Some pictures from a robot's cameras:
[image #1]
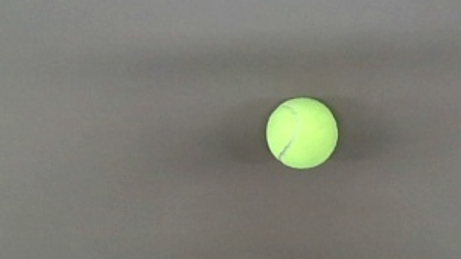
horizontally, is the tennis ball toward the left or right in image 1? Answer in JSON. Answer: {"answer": "right"}
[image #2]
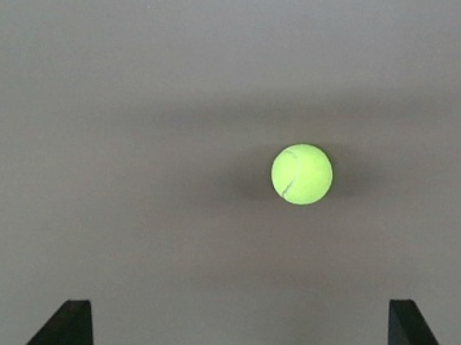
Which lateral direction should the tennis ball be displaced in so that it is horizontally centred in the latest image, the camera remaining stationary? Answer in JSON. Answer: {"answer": "left"}
